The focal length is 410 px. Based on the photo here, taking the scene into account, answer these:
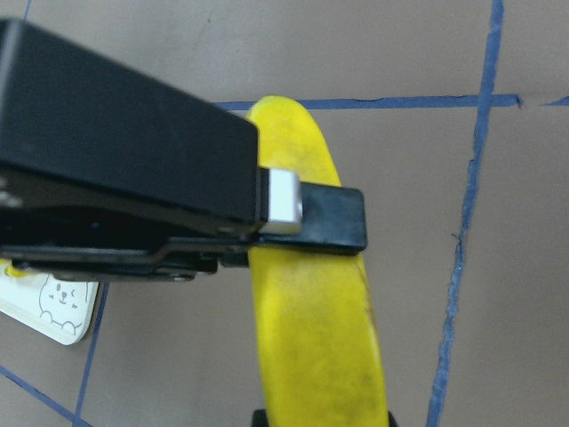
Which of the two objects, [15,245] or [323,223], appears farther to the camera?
[323,223]

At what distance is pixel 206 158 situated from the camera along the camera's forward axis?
0.309 ft

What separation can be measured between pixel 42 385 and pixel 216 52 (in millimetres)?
489

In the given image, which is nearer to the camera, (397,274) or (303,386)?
(303,386)

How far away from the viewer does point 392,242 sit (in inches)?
13.46

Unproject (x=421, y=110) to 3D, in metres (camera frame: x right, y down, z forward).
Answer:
(0.115, -0.086, 0.348)

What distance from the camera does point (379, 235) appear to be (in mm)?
349

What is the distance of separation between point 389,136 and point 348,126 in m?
0.042

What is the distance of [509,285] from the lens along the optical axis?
0.965 feet

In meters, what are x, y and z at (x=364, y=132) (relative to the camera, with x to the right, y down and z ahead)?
(0.071, -0.072, 0.372)

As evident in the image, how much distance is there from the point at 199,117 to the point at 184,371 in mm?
395

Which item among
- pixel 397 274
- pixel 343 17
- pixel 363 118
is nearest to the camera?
pixel 397 274

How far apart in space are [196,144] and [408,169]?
11.10 inches

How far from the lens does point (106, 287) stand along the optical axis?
0.515m

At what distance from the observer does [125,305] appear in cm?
49.2

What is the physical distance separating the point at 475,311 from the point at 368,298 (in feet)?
0.691

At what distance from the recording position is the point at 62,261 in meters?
0.120

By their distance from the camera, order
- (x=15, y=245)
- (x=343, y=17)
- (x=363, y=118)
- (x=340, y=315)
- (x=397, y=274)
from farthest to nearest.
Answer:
(x=343, y=17) > (x=363, y=118) > (x=397, y=274) > (x=340, y=315) > (x=15, y=245)

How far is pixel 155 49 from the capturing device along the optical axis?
547 mm

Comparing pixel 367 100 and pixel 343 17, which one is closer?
pixel 367 100

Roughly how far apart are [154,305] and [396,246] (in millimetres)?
284

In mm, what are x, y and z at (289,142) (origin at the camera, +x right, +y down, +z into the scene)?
(1, -25, 149)

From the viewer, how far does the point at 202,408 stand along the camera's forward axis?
1.346 ft
